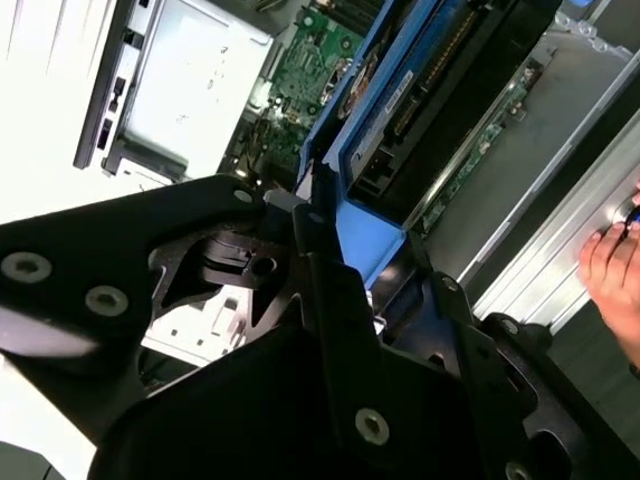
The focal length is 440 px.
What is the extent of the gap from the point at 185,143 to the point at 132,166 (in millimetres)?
45

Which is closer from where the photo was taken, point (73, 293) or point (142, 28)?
point (73, 293)

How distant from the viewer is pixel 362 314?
0.284 ft

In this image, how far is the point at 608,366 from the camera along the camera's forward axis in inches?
68.24

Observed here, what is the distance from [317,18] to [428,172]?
14.01 inches

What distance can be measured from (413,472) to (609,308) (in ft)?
2.044

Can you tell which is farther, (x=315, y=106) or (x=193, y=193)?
(x=315, y=106)

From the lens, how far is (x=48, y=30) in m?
0.299

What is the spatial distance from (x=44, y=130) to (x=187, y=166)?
107 mm

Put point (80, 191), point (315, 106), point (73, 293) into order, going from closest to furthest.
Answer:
1. point (73, 293)
2. point (80, 191)
3. point (315, 106)

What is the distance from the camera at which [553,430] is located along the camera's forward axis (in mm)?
97

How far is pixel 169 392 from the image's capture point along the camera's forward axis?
65 millimetres

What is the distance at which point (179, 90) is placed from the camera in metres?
0.331

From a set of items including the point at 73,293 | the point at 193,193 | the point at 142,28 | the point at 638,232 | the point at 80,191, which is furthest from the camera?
the point at 638,232

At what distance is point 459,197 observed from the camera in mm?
510

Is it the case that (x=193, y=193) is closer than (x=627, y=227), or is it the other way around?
(x=193, y=193)

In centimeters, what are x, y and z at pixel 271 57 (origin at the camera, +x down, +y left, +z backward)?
(-18.8, 4.9, -45.4)

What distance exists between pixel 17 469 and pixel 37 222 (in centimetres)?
143.3

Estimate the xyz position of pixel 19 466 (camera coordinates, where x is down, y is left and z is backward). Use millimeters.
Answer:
(587, 780, -1156)

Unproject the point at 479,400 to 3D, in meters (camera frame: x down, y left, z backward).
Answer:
(0.030, -0.030, -0.081)

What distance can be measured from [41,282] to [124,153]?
0.310 m

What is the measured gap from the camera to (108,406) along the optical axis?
0.064 m

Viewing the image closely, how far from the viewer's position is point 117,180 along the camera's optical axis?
0.352 m
